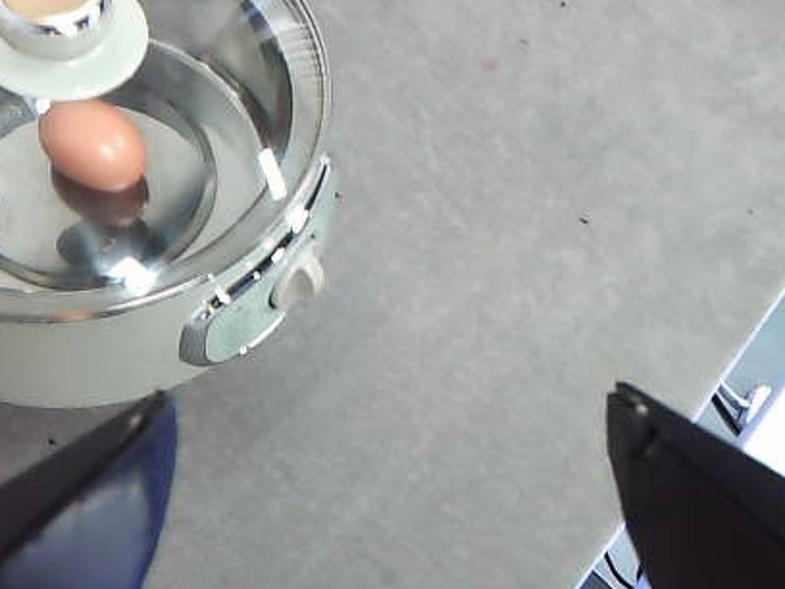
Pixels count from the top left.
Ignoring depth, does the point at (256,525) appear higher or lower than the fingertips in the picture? In the picture, the point at (256,525) appears lower than the fingertips.
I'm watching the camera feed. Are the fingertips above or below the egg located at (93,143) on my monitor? The fingertips appear below the egg located at (93,143) in the photo.
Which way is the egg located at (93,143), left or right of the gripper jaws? Left for the egg located at (93,143).
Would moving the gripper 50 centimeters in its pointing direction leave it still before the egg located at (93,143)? No
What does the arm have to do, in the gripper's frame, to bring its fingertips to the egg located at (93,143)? You'd move 14.9 centimeters to the left, 3.6 centimeters down and 31.2 centimeters forward.
